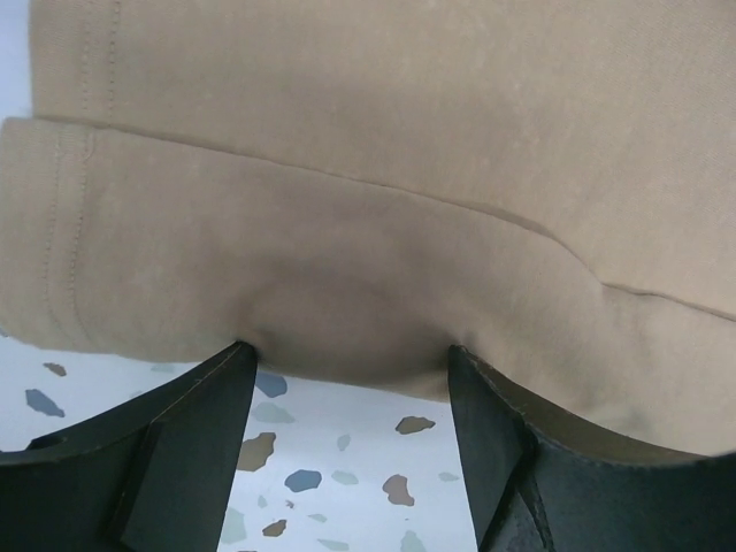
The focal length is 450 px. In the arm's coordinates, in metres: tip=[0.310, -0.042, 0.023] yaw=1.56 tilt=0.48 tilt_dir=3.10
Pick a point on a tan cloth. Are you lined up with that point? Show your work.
Tan cloth: at (524, 204)
Where the gripper would land: (350, 347)
Offset right in the picture ≈ 0.056 m
Offset up in the picture ≈ 0.048 m
Picture right, in the arm's axes = (cos(yaw), sin(yaw)) = (cos(1.56), sin(1.56)) = (0.011, 1.000)
Picture up, in the arm's axes = (-sin(yaw), cos(yaw)) = (-1.000, 0.011)
Move = offset right × picture right + offset up × picture up = 0.056 × (0.011, 1.000) + 0.048 × (-1.000, 0.011) = (-0.047, 0.057) m
New position = tip + move = (0.310, -0.042) + (-0.047, 0.057) = (0.263, 0.015) m
Distance to move = √((-0.047)² + 0.057²) = 0.074 m
Lined up (within 0.02 m)? 0.074 ≥ 0.02, so no
